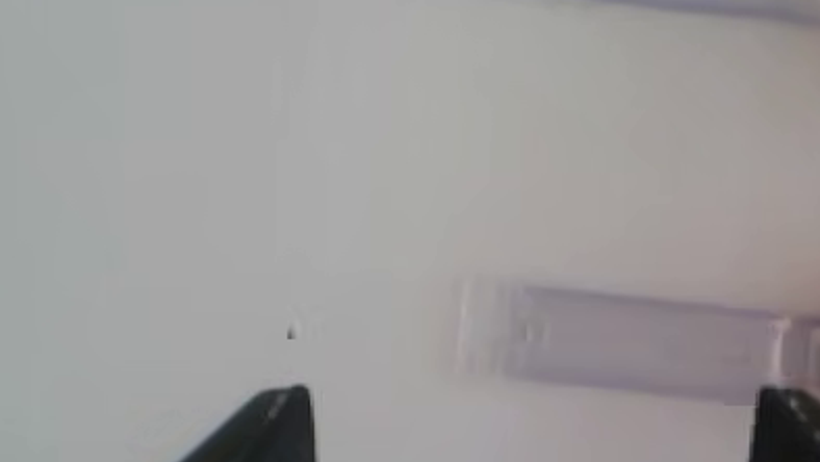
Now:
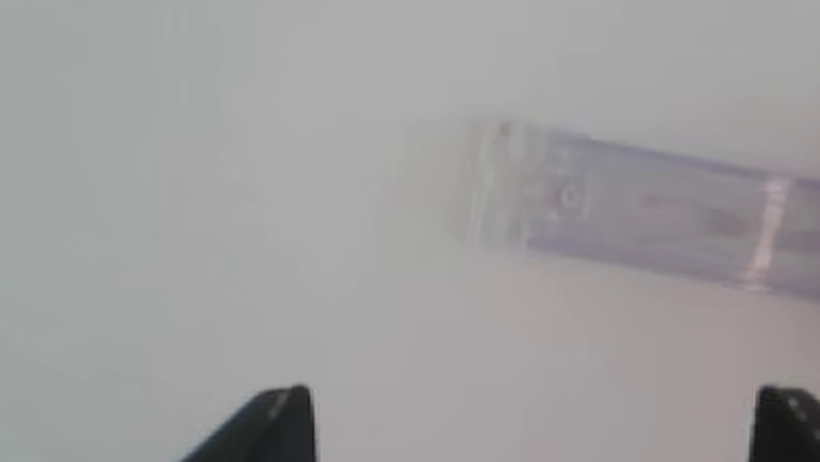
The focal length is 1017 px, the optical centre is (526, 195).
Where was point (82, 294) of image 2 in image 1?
[199, 55]
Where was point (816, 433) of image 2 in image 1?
on the gripper
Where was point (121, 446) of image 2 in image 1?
[233, 176]
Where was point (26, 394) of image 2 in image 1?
[156, 138]
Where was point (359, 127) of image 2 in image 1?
out of view
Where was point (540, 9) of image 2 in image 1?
out of view
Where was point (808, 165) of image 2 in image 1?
out of view
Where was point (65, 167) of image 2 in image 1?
out of view
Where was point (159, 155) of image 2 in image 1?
out of view
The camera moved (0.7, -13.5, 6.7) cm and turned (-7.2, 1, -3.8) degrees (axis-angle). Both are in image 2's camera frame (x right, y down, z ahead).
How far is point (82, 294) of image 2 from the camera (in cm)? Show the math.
Same point in image 1: (199, 55)
Lens distortion: small
Without the rotation = (199, 55) rotated by (7.2, -1, 3.8) degrees = (185, -102)
Disparity in y = -102 - 294 = -396 px
Pixels from centre = -102 - 195 = -297 px
Depth = (focal length · move down - pixels from centre · move ahead) / disparity = (1017 · (-13.5) - (-297) · 6.7) / (-396) = (-13729.5 - (-1989.9)) / (-396) = -11739.6 / (-396) = 29.6 cm
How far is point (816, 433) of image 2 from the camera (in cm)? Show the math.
Same point in image 1: it moves with the camera, so can't triangulate
Depth ≈ 10.3 cm
